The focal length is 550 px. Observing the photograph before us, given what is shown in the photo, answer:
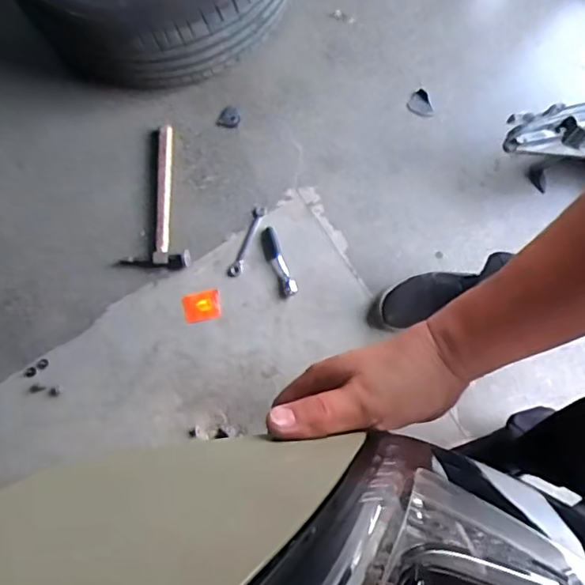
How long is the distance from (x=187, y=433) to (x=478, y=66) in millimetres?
1020

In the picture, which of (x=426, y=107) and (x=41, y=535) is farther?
(x=426, y=107)

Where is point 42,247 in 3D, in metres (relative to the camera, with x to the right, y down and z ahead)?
(-0.539, -0.096, 1.180)

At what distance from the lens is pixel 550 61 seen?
1263 millimetres

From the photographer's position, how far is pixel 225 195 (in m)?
1.168

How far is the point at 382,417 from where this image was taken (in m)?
0.339

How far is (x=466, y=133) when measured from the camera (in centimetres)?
119.7

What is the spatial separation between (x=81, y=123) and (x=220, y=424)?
0.730 metres

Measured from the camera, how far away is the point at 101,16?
1.054 metres

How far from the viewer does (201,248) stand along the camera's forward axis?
1.154 m

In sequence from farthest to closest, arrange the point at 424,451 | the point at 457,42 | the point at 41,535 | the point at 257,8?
the point at 457,42, the point at 257,8, the point at 41,535, the point at 424,451

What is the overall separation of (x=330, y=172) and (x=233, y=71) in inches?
12.28

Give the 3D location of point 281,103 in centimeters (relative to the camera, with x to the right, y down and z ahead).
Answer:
(-2.3, -41.1, 118.9)

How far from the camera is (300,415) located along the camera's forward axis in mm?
333

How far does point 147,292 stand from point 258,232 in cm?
26.4

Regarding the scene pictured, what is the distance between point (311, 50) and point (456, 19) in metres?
0.349

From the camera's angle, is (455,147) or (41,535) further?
(455,147)

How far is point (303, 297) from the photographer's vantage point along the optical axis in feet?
3.689

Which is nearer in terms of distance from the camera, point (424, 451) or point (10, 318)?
point (424, 451)

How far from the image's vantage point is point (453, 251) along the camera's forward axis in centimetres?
112.5

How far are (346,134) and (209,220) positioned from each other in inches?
13.78

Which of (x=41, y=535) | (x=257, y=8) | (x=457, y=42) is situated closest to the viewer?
(x=41, y=535)

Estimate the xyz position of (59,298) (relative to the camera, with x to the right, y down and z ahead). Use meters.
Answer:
(-0.511, 0.013, 1.201)
